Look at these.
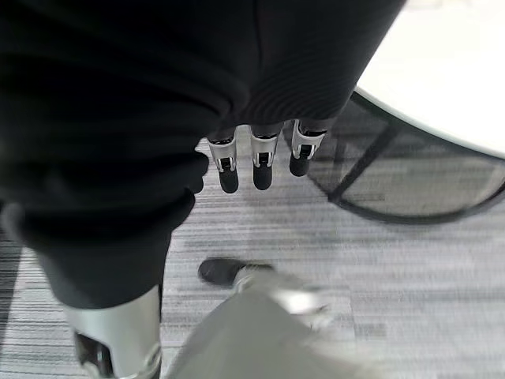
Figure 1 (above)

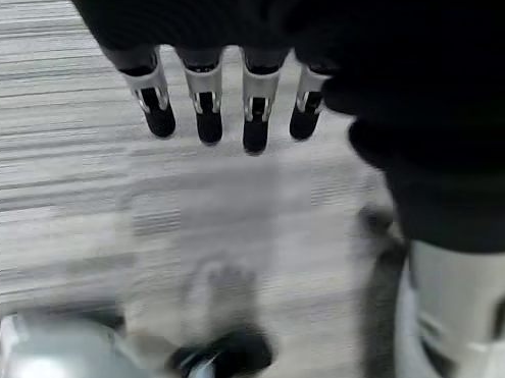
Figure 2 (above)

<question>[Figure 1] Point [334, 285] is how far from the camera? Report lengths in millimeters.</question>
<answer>It's about 594 millimeters away.</answer>
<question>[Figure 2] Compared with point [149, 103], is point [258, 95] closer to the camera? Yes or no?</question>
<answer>Yes</answer>
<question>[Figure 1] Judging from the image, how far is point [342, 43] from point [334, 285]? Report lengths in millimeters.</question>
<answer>My estimate is 614 millimeters.</answer>
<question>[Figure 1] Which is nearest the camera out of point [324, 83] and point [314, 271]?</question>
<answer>Point [324, 83] is closer.</answer>
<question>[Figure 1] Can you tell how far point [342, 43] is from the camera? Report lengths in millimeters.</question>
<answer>Maybe 64 millimeters.</answer>
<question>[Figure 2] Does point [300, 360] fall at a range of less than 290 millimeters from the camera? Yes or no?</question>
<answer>No</answer>
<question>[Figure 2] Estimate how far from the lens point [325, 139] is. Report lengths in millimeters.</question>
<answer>Somewhere near 623 millimeters.</answer>
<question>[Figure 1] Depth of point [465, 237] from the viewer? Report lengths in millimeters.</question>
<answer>Somewhere near 580 millimeters.</answer>
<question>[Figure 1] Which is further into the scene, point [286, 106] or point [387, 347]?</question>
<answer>Point [387, 347] is further.</answer>
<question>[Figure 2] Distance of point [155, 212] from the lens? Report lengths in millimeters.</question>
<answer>560 millimeters, roughly.</answer>
